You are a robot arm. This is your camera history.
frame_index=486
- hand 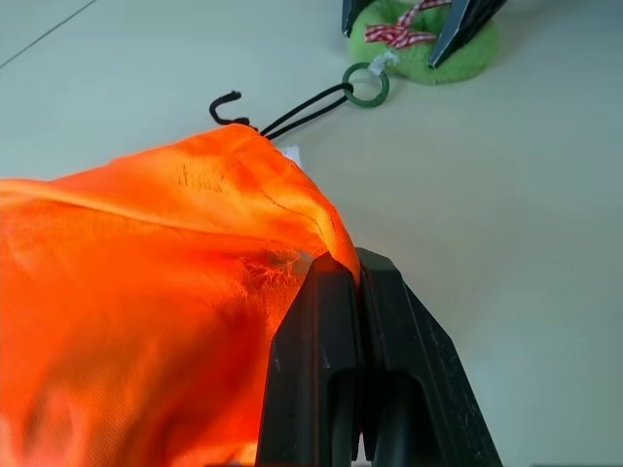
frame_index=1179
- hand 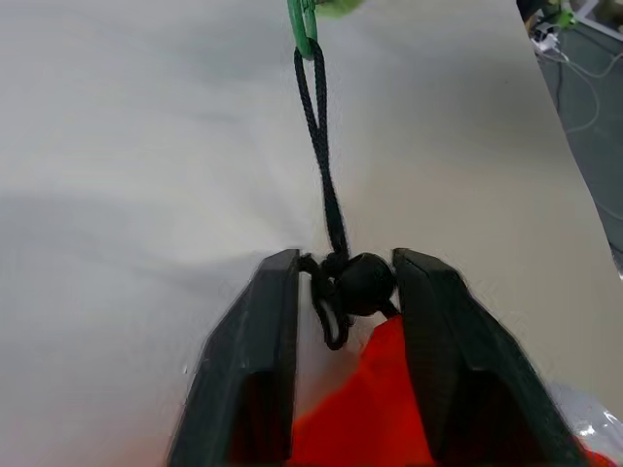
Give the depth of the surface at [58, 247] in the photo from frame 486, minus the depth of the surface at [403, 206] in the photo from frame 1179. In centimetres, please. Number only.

-2.0

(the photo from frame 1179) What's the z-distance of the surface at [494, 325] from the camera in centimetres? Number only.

7.0

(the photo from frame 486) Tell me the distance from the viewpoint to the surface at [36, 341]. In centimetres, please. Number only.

9.8

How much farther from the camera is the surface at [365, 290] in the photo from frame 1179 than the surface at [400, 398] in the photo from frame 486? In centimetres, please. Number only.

3.8

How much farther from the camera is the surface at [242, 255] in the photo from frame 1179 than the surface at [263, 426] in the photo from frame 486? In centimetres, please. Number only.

5.6

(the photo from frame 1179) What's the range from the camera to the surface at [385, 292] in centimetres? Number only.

10.1

